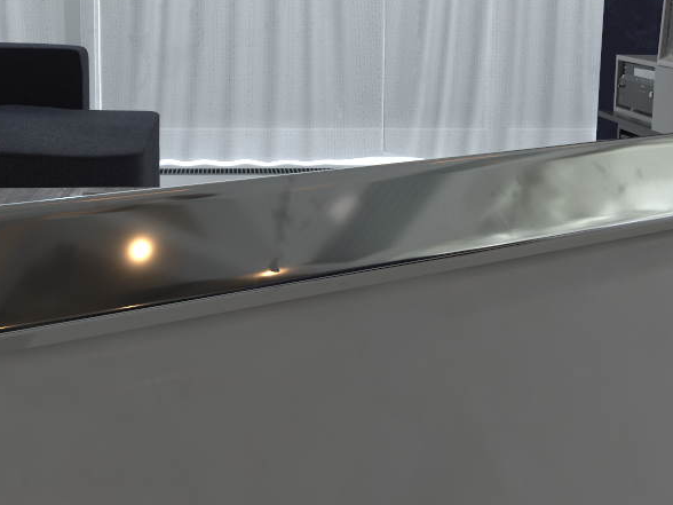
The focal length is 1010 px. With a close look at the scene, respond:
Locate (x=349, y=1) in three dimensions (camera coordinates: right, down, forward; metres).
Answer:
(0.05, -0.99, 3.92)

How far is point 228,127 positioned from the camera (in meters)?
3.96

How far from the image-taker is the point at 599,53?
4.10 m

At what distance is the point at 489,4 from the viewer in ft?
13.0

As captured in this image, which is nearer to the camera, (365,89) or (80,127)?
(80,127)

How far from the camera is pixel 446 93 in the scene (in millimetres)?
4062

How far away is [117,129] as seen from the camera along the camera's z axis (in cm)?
286

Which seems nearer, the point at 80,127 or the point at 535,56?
the point at 80,127

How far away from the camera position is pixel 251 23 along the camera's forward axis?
392 cm

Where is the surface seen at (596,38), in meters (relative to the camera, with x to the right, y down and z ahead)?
(1.07, -0.87, 4.09)

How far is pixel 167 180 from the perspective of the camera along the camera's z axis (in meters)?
3.69

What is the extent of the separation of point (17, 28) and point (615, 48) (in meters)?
2.39

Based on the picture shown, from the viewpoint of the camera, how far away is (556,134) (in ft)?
13.7

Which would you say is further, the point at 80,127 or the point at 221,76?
the point at 221,76

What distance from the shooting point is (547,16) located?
3972 mm

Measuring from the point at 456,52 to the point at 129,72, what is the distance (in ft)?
4.29

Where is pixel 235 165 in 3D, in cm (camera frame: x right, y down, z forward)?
(-40, -34, 400)

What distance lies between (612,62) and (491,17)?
0.54 m

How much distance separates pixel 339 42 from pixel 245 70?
389mm

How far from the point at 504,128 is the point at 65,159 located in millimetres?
2091

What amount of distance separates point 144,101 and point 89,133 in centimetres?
115
